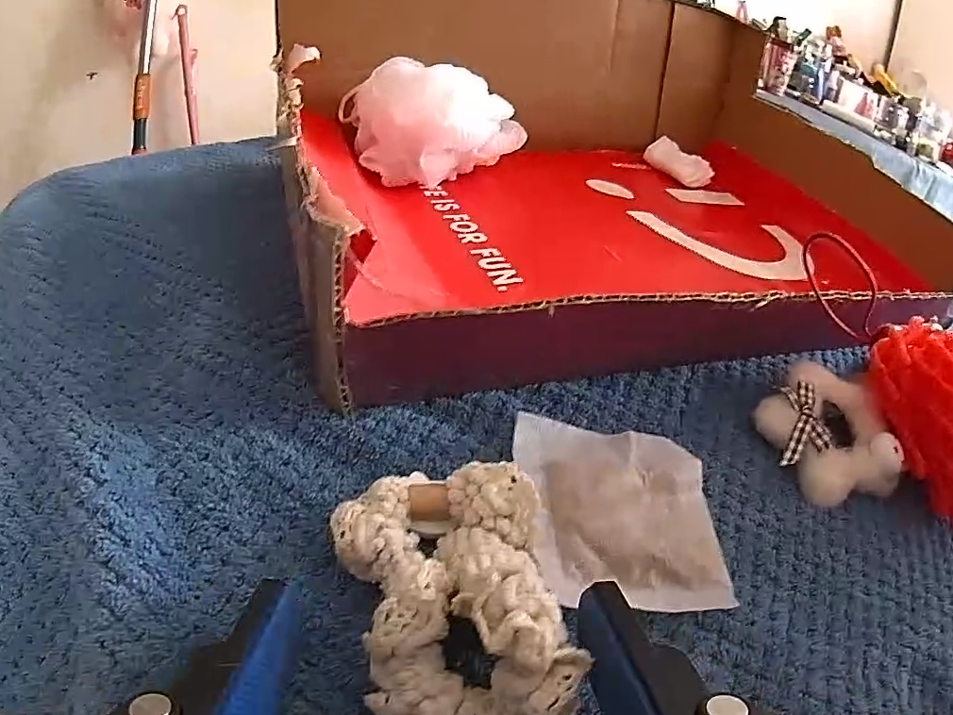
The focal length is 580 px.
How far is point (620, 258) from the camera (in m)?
0.26
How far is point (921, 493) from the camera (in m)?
0.17
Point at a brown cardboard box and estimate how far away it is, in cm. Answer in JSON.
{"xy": [599, 65], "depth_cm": 34.4}
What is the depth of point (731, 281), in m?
0.26
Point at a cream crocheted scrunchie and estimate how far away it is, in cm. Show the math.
Location: (484, 576)
Opposite edges: (369, 631), (551, 594)
Apparent size = sqrt((551 - 369)**2 + (631 - 594)**2) = 186 px
True size ~ 3.7 cm
Distance from the camera = focal length * true size / apparent size = 580 * 3.7 / 186 = 11.5 cm
